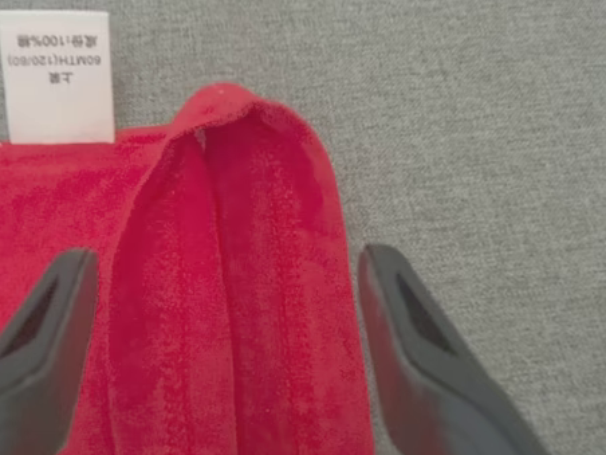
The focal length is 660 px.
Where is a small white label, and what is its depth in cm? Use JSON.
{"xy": [55, 42], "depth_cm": 15.3}
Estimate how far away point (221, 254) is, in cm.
15.7
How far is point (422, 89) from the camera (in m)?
0.181
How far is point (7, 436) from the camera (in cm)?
7.6
